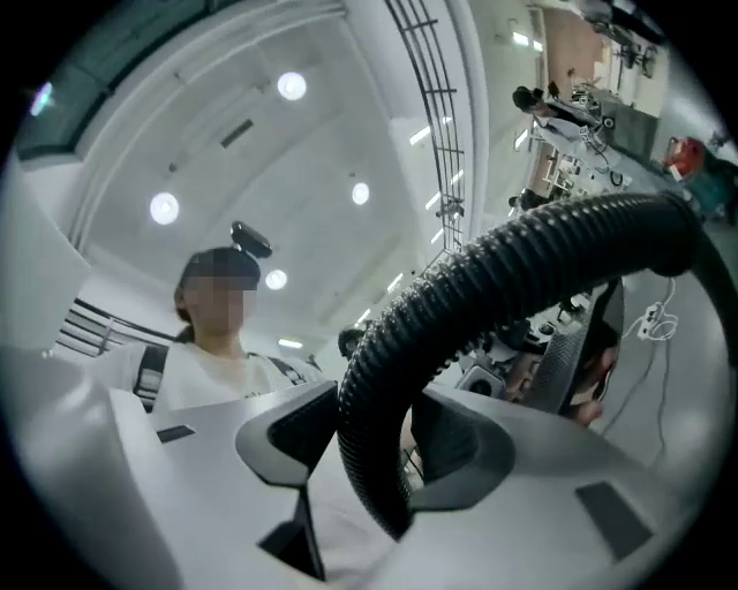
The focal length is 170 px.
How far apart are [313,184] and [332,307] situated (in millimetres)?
4330

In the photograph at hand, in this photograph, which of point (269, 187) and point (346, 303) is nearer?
point (269, 187)

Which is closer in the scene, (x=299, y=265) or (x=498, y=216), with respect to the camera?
(x=498, y=216)

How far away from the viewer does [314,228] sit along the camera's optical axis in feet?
15.163

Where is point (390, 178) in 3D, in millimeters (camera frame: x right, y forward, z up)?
(503, 4879, 3841)

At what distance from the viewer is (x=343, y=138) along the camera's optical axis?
3.595 m

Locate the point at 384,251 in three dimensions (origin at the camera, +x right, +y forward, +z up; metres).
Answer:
(0.405, 6.821, 1.884)

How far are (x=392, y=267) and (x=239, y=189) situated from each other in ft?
20.342

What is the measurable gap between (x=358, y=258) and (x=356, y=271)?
532 mm

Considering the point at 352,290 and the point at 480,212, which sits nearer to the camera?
the point at 480,212

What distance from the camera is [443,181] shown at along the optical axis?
3.834 meters

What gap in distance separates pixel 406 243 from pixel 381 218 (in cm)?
194.4

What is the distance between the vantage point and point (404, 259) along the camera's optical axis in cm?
785.5

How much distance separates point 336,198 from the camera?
4.507m

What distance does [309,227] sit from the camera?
4.526 m

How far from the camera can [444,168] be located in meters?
3.427

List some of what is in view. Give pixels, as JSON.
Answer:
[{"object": "hose", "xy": [507, 271]}]

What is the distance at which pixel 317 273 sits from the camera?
5.495m
